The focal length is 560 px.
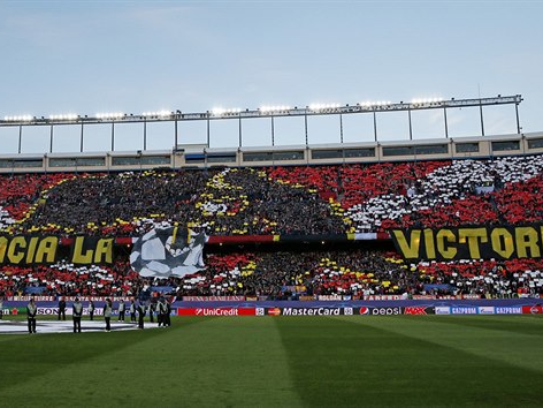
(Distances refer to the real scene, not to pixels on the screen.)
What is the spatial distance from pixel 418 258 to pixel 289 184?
19.6 meters

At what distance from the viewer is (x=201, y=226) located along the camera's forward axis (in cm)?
5747

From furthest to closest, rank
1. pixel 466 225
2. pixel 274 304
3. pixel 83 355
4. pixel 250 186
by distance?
pixel 250 186 → pixel 466 225 → pixel 274 304 → pixel 83 355

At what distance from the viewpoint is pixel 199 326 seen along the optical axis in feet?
94.7

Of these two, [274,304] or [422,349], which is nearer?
[422,349]

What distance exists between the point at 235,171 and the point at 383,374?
194ft

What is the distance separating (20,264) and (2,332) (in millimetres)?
32589

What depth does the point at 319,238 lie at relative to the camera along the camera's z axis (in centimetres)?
5391

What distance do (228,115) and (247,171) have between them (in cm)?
813

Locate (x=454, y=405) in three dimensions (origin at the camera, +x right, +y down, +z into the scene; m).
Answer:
(2.96, 3.25, 9.30)

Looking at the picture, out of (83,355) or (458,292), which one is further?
(458,292)

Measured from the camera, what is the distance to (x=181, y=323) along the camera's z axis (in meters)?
32.2

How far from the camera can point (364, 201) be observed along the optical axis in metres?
62.5

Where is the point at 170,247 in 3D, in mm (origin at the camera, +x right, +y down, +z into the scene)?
(-9732, 4169, 53999)

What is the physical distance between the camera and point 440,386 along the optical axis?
35.8 ft

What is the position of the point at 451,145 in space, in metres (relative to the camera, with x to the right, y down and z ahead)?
(22.31, -7.22, 71.46)

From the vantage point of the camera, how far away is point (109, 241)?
54.9 meters

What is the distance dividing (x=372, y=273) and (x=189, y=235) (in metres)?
17.7

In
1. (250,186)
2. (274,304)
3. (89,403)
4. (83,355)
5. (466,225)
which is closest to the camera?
(89,403)

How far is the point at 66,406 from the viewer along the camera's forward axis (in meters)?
8.96

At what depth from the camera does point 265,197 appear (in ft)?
209

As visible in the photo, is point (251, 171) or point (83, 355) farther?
point (251, 171)

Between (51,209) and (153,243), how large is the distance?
16.8m
